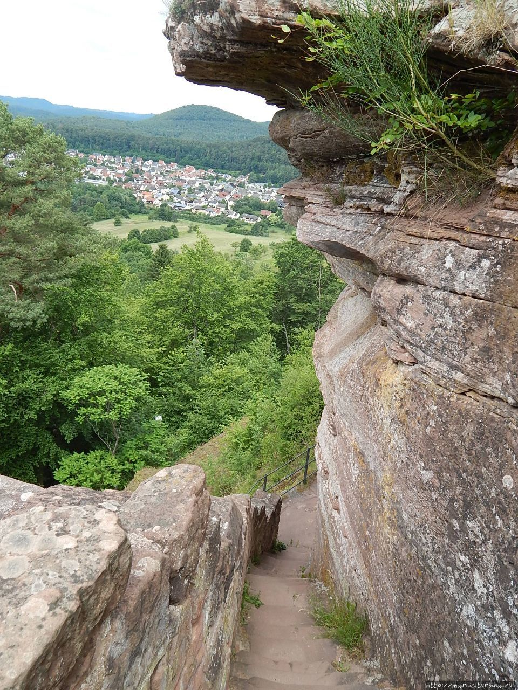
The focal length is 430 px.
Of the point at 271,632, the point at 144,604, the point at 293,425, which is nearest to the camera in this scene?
the point at 144,604

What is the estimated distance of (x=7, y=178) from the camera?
15164mm

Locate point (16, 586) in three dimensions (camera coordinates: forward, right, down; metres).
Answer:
(2.39, -1.35, 1.34)

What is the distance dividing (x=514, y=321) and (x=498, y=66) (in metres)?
1.98

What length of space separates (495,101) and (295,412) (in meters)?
11.5

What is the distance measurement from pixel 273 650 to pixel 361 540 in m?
1.81

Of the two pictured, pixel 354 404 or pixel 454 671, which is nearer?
pixel 454 671

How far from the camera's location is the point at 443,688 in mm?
3934

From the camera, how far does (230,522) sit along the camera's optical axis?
17.4ft

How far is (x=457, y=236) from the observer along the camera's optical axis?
3889mm

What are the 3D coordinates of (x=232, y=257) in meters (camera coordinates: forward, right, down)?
(47.41, -2.88, -9.66)

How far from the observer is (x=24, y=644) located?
2.09 m

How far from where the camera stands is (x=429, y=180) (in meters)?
4.46

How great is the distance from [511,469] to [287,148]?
6.42 metres

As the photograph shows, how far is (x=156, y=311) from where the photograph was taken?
24828 millimetres

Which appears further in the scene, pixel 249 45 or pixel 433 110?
pixel 249 45

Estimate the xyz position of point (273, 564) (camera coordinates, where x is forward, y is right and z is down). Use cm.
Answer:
(903, 31, 460)

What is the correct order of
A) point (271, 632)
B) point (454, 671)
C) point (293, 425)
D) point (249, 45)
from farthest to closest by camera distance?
point (293, 425) > point (271, 632) > point (249, 45) > point (454, 671)

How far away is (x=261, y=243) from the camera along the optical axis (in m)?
68.1

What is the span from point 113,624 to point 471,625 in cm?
295

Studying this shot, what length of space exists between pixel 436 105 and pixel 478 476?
321cm

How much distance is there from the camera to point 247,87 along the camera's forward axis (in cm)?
648

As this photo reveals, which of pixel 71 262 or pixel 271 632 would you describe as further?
pixel 71 262
